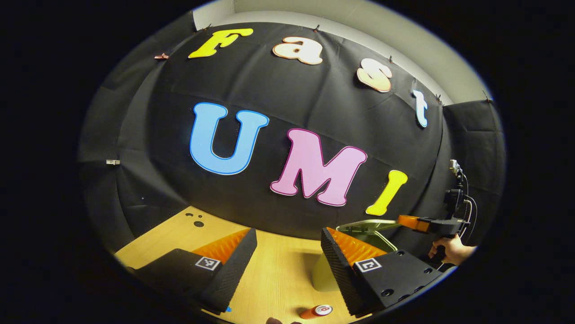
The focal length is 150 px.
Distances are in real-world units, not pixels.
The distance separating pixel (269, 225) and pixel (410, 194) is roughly 0.83 m.
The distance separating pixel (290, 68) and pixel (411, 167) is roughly 0.81 m.
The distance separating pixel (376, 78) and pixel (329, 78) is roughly 0.27 m.
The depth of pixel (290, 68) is 0.47 m.
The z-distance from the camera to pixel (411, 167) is 0.57 m.
